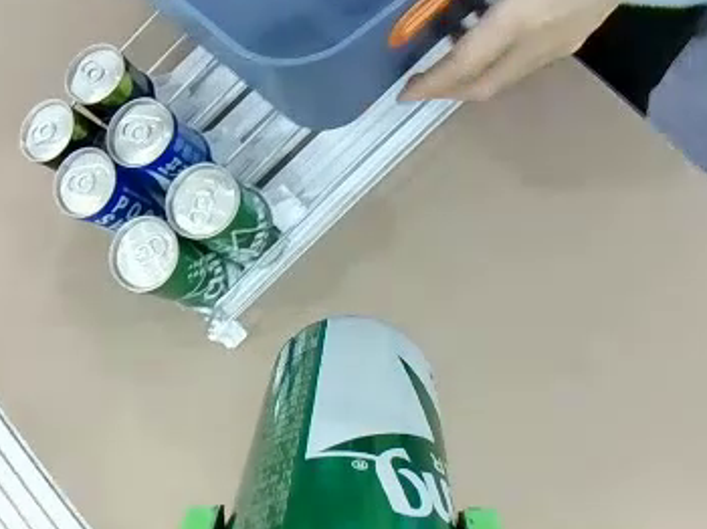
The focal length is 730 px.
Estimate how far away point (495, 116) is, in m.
0.566
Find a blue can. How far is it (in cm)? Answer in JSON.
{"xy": [150, 144], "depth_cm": 48.2}
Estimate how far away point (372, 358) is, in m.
0.178
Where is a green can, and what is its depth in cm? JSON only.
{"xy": [150, 261], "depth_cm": 47.5}
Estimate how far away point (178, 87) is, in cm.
62.8
